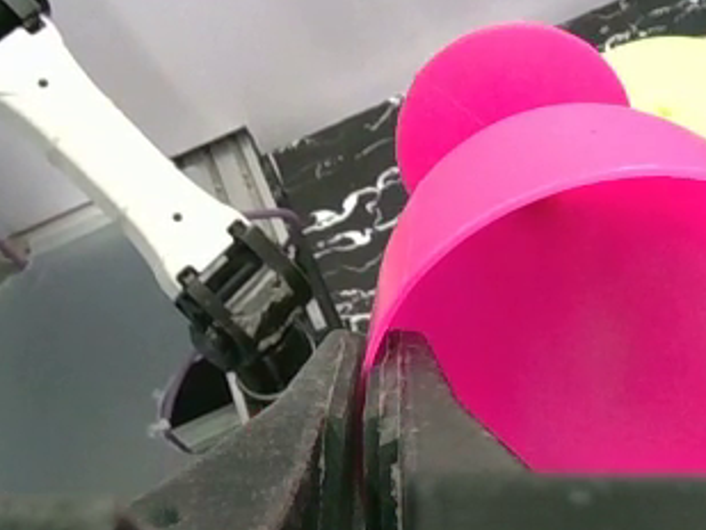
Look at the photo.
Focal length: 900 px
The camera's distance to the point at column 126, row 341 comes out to 79 cm.
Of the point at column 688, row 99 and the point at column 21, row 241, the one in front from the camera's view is the point at column 688, row 99.
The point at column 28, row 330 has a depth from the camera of 83 cm.
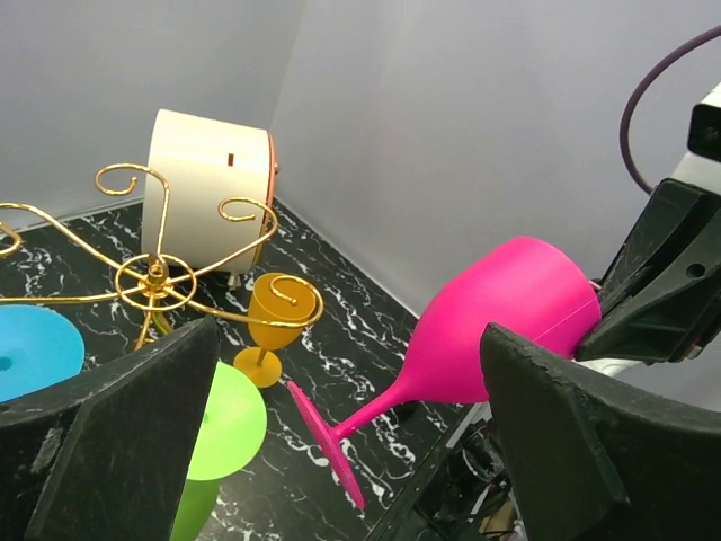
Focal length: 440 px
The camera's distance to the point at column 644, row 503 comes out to 7 cm.
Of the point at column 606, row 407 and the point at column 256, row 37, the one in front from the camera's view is the point at column 606, row 407.
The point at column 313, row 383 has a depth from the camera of 70 cm.
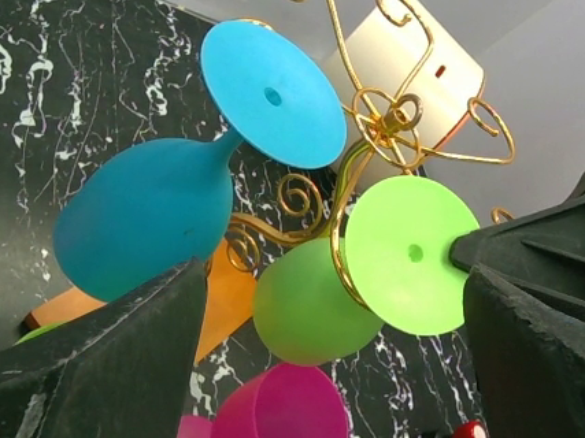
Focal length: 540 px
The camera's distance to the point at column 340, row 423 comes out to 39 cm.
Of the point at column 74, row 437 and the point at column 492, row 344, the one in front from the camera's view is the point at column 74, row 437.
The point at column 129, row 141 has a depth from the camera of 60 cm.
